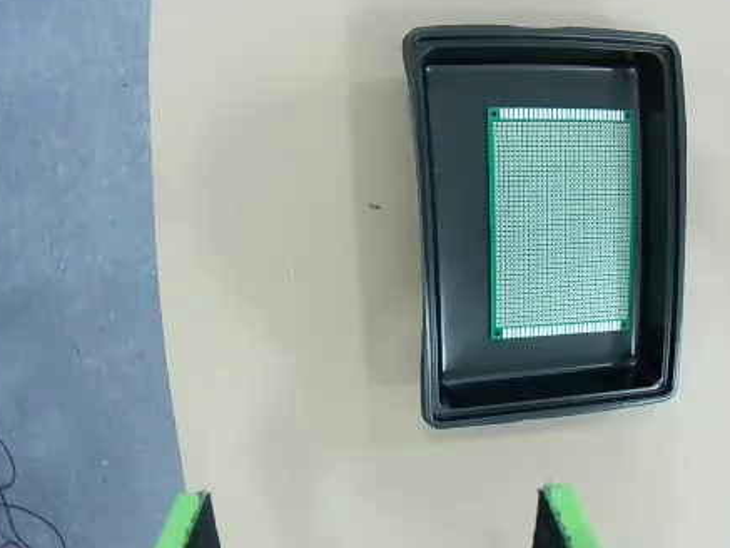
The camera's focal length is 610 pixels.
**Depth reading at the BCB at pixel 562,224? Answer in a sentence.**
The estimated depth of the BCB at pixel 562,224 from the camera is 11.8 inches.

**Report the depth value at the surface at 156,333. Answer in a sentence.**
Along the camera's viewing axis, the surface at 156,333 is 46.9 inches out.

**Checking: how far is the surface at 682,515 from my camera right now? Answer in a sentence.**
In camera coordinates, the surface at 682,515 has a depth of 13.4 inches.

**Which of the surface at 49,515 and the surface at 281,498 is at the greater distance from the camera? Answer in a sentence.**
Of the surface at 49,515 and the surface at 281,498, the more distant from the viewpoint is the surface at 49,515.

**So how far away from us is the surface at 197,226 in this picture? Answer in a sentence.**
Seen from the camera, the surface at 197,226 lies at a depth of 11.7 inches.

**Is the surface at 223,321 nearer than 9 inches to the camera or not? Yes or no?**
no

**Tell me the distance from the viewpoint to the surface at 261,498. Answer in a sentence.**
The distance from the camera to the surface at 261,498 is 12.9 inches.

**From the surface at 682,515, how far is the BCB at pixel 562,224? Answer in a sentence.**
The segment joining the surface at 682,515 and the BCB at pixel 562,224 has a length of 8.6 inches.

